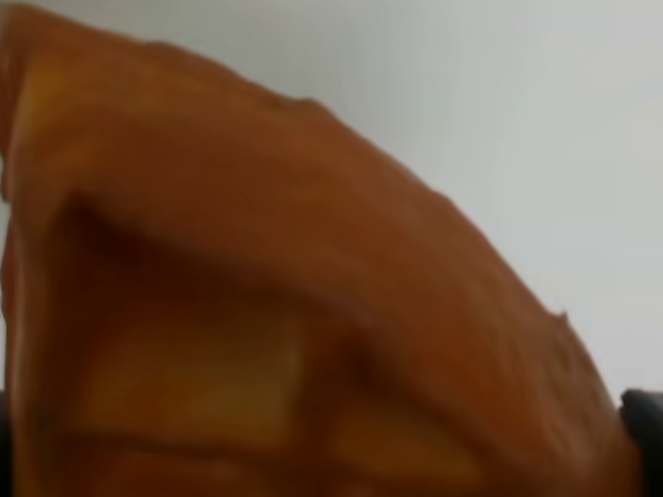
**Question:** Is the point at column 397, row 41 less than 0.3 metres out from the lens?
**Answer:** Yes

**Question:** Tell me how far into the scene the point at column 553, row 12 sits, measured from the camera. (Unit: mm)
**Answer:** Approximately 236 millimetres.

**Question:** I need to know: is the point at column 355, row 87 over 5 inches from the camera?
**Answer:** Yes

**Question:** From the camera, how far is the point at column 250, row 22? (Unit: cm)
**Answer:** It's roughly 22.9 centimetres from the lens.

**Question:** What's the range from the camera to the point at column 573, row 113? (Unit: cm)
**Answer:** Looks like 23.9 centimetres.

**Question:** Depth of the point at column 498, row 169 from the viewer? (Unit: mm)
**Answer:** Looks like 239 millimetres.

